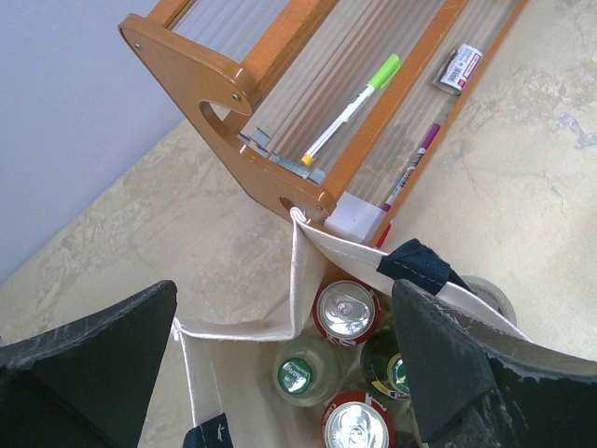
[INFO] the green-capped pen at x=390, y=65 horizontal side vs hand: right
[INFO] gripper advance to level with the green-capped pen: 270 millimetres
